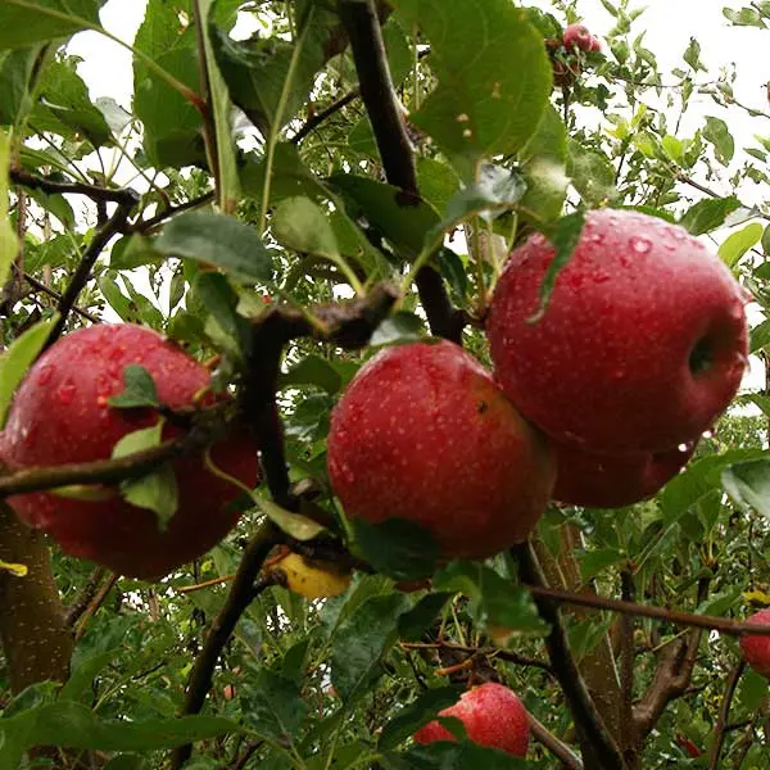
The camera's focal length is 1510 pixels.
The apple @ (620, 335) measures 8.0 centimeters across.
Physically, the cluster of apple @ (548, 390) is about 14.2 centimeters in length.
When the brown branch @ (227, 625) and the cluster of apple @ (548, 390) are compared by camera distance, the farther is the brown branch.
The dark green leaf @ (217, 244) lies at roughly 43.2 centimeters from the camera.
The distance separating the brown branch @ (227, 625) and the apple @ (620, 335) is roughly 23.6 centimeters.
